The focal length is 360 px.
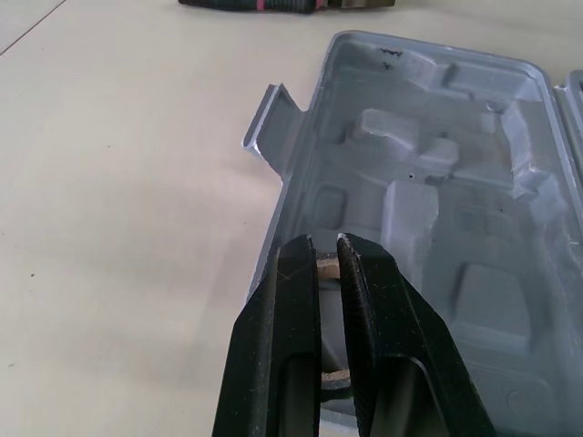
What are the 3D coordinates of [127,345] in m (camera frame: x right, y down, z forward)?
(-0.056, 0.044, 0.122)

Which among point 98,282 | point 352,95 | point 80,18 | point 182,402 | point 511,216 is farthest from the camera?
point 80,18

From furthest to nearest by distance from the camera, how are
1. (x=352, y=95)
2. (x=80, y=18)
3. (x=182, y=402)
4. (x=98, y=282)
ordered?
1. (x=80, y=18)
2. (x=352, y=95)
3. (x=98, y=282)
4. (x=182, y=402)

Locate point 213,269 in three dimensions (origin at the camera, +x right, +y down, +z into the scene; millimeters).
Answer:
(-30, 20, 139)

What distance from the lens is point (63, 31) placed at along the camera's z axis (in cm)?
23.2

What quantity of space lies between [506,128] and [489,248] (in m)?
0.074

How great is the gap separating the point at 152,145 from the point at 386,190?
0.114m

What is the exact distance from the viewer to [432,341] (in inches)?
2.37

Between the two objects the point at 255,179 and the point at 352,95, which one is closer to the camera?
the point at 255,179

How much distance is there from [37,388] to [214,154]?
113mm

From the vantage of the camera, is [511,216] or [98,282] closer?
[98,282]

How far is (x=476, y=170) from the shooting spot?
16.8cm

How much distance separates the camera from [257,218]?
15.3cm

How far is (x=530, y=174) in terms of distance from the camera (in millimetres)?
158

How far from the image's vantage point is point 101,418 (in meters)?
0.109

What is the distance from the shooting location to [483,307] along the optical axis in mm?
128

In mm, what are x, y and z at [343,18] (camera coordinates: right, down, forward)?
(38, -141, 252)

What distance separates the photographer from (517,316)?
12.6 centimetres

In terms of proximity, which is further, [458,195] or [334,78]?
[334,78]

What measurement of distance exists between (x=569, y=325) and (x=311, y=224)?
3.91 inches

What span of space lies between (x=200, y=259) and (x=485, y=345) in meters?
0.108

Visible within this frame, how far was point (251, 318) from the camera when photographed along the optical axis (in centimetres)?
6.6

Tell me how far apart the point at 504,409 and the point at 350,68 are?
0.593 ft
